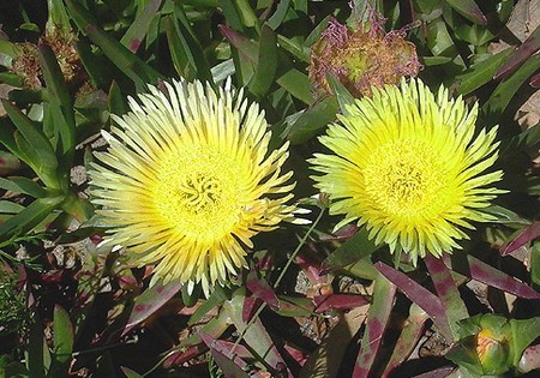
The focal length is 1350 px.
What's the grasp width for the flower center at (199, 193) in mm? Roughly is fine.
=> 38 millimetres
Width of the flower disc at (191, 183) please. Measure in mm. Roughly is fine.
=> 84 millimetres
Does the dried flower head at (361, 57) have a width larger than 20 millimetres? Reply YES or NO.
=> YES
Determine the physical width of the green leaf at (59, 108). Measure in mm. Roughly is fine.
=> 12 millimetres
